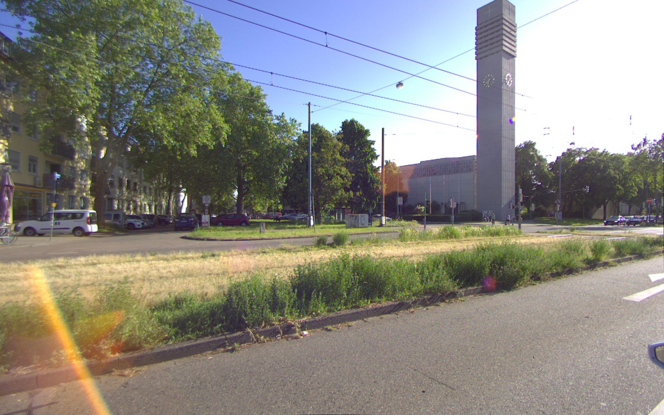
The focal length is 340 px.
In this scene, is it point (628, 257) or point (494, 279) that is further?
point (628, 257)

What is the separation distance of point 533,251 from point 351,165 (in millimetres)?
44919

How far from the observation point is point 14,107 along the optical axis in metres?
26.6

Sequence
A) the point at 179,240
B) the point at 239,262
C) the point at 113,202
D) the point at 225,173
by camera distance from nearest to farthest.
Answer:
the point at 239,262, the point at 179,240, the point at 225,173, the point at 113,202

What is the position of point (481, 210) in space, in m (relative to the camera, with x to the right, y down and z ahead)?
(25.84, 0.04, 59.64)

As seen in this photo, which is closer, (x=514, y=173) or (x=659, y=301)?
(x=659, y=301)

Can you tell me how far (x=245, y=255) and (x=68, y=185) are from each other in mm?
32825

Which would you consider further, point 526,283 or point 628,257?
point 628,257

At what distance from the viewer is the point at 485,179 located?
64860 millimetres

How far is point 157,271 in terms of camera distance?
7.64 m

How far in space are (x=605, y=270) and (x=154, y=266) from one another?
11.2 meters

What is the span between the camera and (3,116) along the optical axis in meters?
24.5

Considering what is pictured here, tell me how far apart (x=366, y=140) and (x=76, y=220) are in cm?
3957

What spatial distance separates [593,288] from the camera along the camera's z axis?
6618 mm

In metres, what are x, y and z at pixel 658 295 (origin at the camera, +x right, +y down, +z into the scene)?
(5.93, 1.51, 6.22)

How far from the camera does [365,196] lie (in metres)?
54.1

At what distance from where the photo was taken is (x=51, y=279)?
670 centimetres

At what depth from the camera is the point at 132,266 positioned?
8.43 meters

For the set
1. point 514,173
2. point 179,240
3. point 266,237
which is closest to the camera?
point 179,240

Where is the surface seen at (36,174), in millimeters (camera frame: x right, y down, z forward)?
(-25406, -2875, 29032)

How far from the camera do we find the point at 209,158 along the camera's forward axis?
1639 inches

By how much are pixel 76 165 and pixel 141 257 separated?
1389 inches

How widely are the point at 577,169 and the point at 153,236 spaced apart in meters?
79.3
